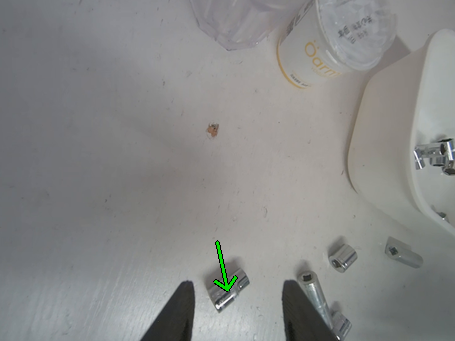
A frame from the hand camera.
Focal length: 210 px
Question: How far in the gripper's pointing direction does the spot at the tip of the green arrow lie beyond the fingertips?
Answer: around 4.4 centimetres

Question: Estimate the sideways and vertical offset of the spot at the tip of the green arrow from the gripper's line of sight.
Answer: 0.2 centimetres right, then 6.9 centimetres down

